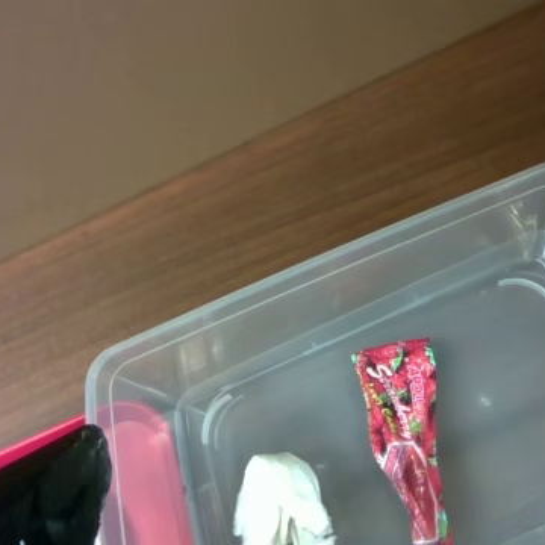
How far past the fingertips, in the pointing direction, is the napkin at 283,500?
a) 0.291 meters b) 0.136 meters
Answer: b
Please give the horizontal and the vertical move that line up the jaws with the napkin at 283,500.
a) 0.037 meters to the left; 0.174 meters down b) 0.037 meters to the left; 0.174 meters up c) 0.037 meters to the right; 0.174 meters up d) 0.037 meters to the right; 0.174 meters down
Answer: a
